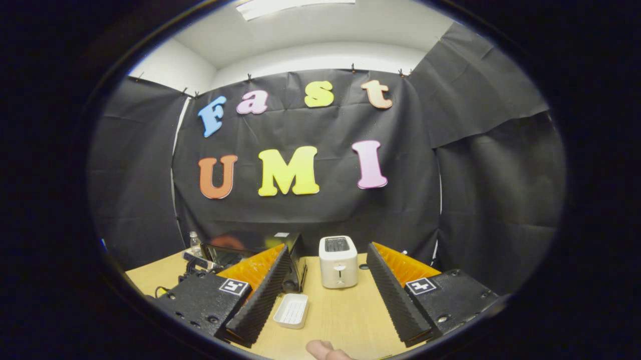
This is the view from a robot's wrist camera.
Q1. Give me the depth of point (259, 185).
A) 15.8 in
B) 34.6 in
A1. B) 34.6 in

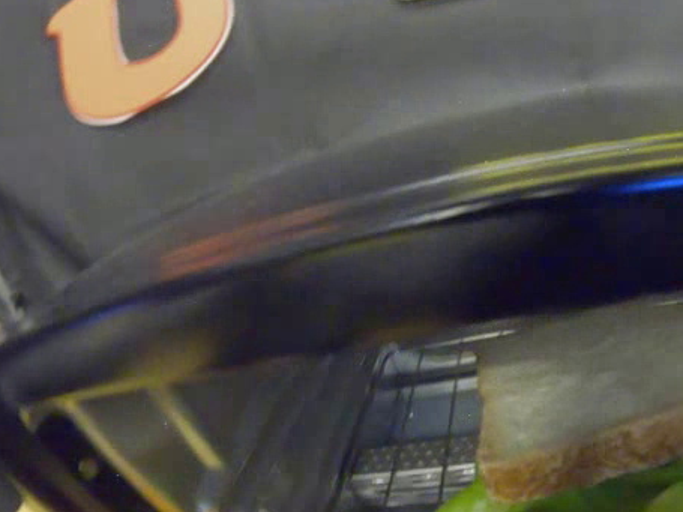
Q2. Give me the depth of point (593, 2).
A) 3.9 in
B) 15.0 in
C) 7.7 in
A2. B) 15.0 in

